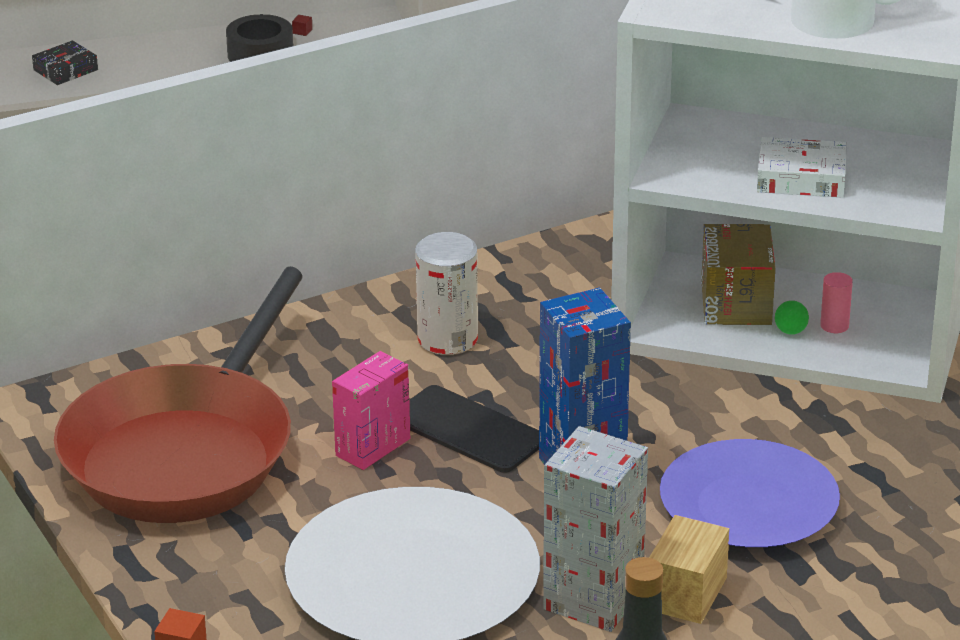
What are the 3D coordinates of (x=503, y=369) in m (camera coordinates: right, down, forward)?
(0.025, 0.053, 2.937)

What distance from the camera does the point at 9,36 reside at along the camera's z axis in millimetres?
4659

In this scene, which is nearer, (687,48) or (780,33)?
(780,33)

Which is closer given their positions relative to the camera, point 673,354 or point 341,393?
point 341,393

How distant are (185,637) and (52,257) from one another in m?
0.576

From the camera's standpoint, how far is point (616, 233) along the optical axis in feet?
9.451

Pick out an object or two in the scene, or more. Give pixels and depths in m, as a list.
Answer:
- block (691, 566): 2.554 m

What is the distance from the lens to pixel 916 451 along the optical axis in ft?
9.207

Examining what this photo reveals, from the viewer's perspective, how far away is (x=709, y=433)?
2835 millimetres

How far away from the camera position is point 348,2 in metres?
4.776

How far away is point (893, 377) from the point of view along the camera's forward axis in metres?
2.891

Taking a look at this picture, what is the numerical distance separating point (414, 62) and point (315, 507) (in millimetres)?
564

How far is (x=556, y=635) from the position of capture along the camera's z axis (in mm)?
2566

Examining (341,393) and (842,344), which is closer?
(341,393)

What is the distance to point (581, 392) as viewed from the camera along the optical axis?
8.806 feet

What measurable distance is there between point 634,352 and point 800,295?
210 mm

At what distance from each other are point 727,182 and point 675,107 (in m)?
0.169

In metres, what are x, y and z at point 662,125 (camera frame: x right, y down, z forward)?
(0.198, -0.211, 2.958)
